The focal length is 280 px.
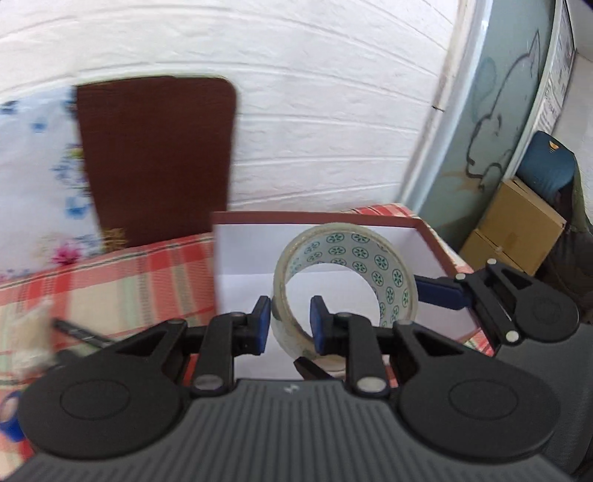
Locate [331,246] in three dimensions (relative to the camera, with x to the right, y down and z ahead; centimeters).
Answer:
(2.9, 0.5, 18.5)

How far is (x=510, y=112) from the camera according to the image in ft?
2.414

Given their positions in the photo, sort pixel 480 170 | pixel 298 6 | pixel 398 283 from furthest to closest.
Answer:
pixel 480 170
pixel 298 6
pixel 398 283

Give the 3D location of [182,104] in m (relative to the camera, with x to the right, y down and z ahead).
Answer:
(-0.129, -0.163, 0.289)

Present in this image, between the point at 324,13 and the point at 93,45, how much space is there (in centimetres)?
31.2

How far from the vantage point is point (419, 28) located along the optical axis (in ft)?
1.245

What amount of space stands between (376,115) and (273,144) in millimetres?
224

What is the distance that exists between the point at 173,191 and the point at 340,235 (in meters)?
0.269

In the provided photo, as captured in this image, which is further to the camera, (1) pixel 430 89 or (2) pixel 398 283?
(1) pixel 430 89

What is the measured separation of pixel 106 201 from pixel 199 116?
0.166 metres

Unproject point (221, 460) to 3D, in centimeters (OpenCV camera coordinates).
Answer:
(-1.2, 3.9, 3.6)

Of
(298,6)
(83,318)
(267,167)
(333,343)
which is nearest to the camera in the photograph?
(333,343)

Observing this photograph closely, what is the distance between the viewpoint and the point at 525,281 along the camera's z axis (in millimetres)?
108

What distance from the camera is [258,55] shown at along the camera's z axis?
31.0 centimetres

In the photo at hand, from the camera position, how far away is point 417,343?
0.076m

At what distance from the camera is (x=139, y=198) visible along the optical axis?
331mm

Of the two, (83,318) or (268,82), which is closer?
(83,318)

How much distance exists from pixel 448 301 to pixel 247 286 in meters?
0.249

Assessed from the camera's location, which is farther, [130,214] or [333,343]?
[130,214]

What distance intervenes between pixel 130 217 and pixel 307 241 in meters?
0.290

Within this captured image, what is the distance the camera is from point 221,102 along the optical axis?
1.033 feet

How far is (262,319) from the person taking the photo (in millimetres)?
112

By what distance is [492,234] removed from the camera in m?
1.001
